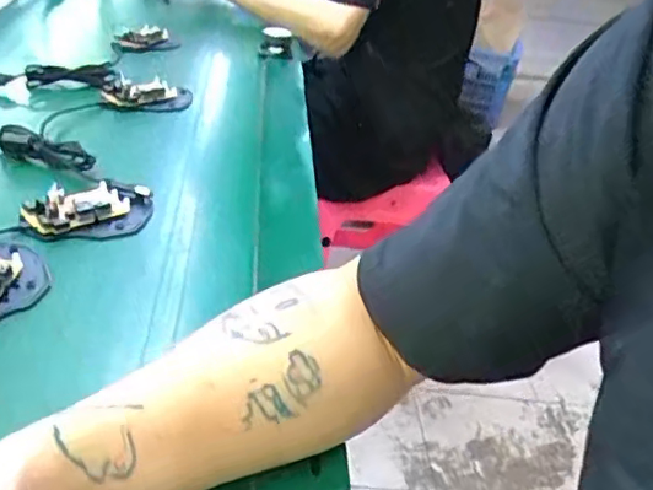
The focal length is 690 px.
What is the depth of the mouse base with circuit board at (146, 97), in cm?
80.5
